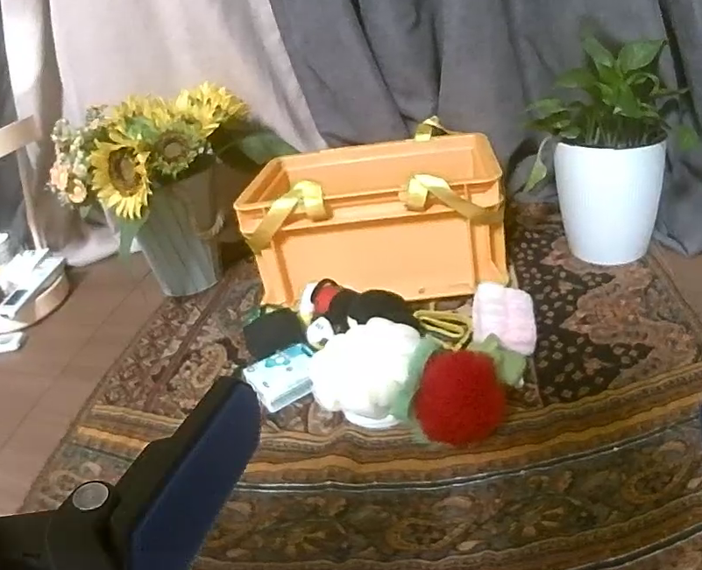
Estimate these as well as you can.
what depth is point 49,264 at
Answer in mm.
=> ~800 mm
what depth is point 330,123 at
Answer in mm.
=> ~820 mm
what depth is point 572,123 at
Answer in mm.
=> ~550 mm
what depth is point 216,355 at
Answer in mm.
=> ~599 mm
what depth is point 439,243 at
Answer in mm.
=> ~580 mm
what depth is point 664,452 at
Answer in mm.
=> ~350 mm
